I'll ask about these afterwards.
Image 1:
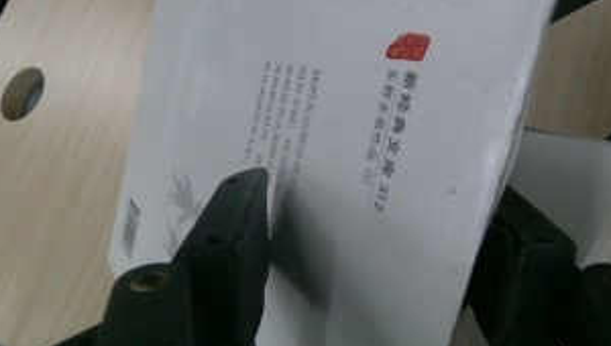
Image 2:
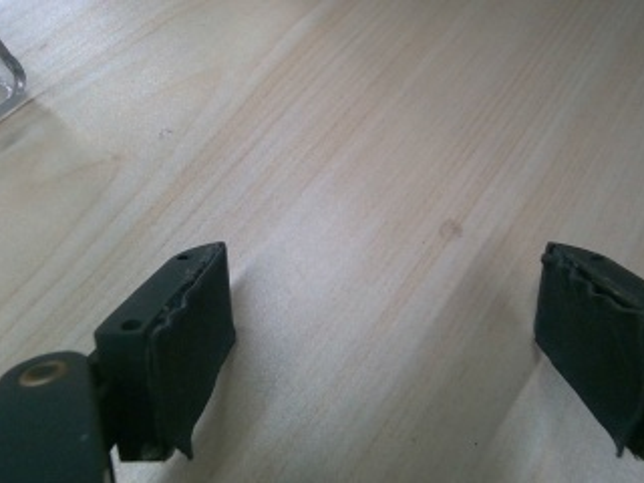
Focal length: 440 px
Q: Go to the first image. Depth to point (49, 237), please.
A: Roughly 319 mm
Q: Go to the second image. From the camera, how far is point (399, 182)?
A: Roughly 121 mm
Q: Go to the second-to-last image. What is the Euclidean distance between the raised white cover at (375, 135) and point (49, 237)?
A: Roughly 309 mm
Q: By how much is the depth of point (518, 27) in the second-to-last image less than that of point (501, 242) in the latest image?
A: 48 mm
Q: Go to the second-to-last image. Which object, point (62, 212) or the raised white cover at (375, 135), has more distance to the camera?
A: Point (62, 212)
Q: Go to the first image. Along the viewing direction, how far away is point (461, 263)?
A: Roughly 71 mm
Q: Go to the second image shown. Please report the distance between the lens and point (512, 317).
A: Roughly 105 mm
